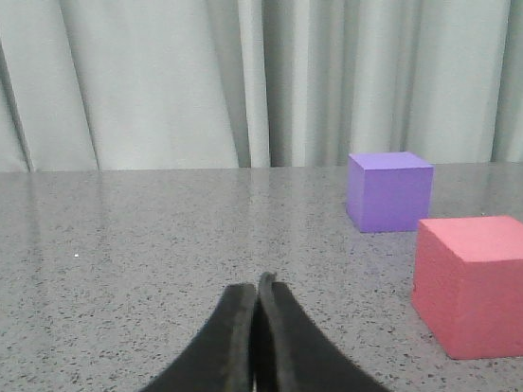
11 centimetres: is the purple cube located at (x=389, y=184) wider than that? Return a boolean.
False

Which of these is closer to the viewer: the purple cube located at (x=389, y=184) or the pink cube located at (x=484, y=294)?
pink cube

